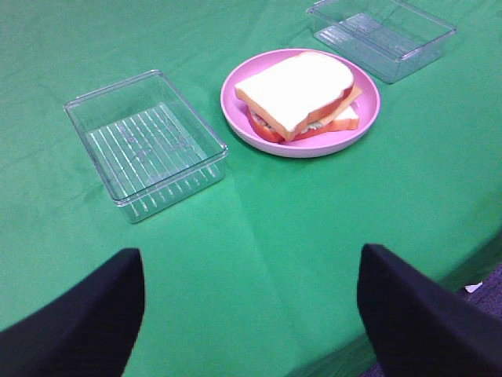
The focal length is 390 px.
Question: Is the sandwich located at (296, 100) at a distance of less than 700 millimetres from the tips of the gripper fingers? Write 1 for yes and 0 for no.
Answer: 1

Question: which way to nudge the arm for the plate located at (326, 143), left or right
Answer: right

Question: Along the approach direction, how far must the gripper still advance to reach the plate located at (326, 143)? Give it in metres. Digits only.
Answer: 0.368

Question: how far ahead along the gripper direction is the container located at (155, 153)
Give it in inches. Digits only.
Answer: 14.6

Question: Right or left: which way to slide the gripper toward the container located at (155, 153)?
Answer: left

